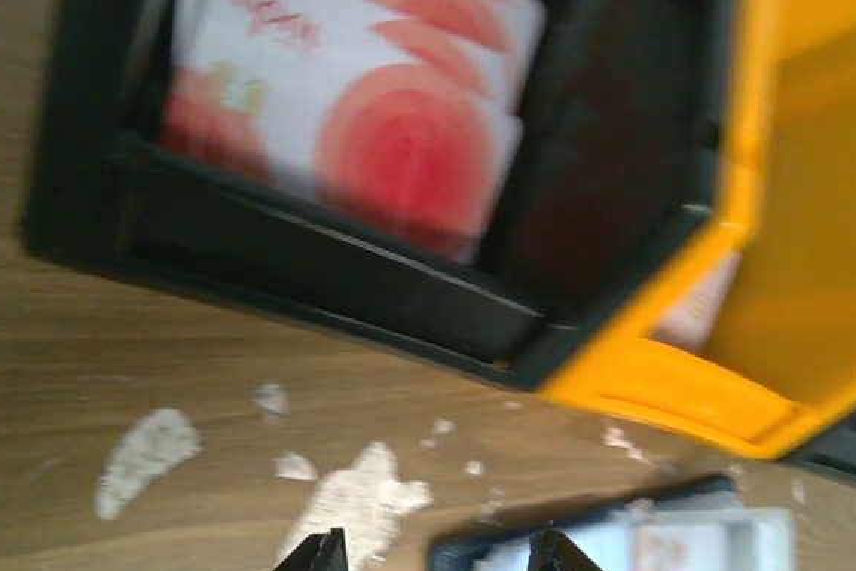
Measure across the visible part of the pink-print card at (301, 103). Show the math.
True span ~ 8.9 cm
Opposite edges: (185, 58), (503, 181)
Apparent span = sqrt((503 - 185)**2 + (181 - 58)**2) = 341 px
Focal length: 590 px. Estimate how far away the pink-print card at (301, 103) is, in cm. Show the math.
Depth = focal length * true span / apparent span = 590 * 8.9 / 341 = 15.4 cm
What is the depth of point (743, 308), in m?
0.225
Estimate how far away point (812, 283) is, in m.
0.208
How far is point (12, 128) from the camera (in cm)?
12.1
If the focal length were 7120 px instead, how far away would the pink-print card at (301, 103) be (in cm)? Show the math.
Depth = focal length * true span / apparent span = 7120 * 8.9 / 341 = 185.8 cm
